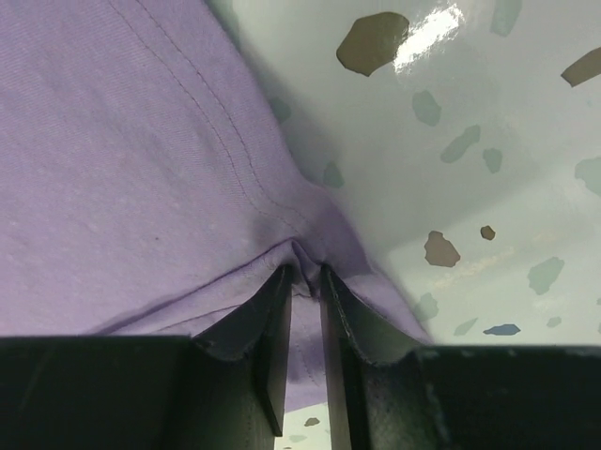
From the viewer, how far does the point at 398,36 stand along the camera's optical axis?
0.310 feet

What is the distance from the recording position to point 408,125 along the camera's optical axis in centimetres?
11.0

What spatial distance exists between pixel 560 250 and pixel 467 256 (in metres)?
0.03

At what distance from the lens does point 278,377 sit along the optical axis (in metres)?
0.12

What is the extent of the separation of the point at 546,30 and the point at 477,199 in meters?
0.05

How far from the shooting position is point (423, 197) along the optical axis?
0.13m

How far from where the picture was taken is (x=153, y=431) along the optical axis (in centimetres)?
3.4

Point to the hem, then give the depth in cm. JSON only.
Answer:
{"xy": [218, 120], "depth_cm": 11.2}

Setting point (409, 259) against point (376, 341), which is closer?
point (376, 341)

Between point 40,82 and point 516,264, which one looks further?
point 516,264

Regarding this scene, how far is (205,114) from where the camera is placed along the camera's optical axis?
0.365ft

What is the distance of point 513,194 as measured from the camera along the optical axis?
0.405 ft

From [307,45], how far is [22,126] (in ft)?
0.31

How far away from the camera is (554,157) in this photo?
0.373 feet

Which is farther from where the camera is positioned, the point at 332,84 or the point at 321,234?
the point at 321,234

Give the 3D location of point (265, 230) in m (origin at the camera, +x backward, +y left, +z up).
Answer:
(-0.140, 0.016, 0.000)

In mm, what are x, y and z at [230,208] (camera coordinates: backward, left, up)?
(-134, 28, 8)

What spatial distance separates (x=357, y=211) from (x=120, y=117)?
0.08 metres
